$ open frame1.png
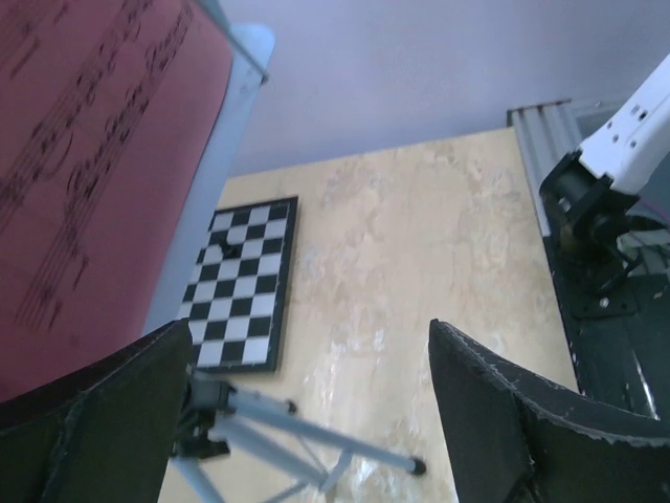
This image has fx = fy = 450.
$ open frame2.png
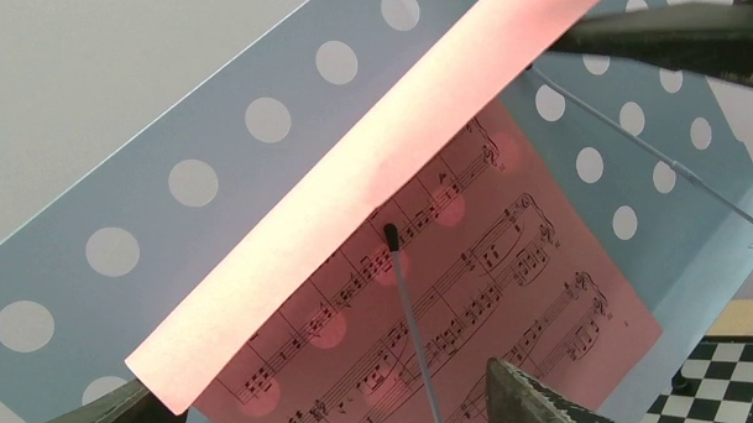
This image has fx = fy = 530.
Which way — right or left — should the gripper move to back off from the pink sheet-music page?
Left.
